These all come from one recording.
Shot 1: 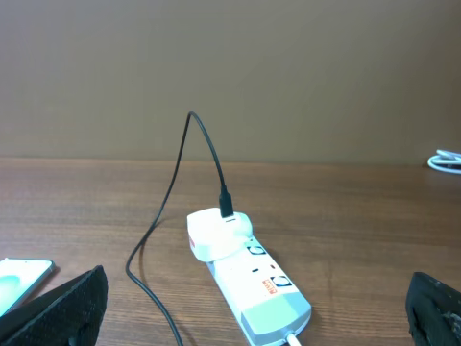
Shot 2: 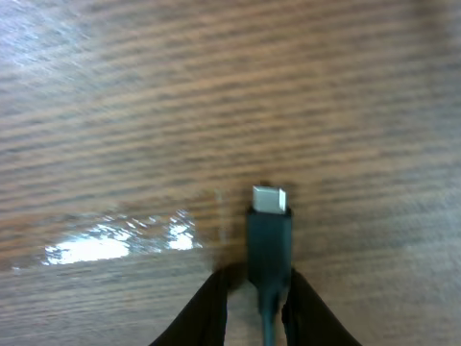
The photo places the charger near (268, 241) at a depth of 0.085m.
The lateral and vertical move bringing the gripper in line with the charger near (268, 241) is 0.003m to the right and 0.019m up.
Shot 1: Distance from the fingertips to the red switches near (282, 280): 0.236m.
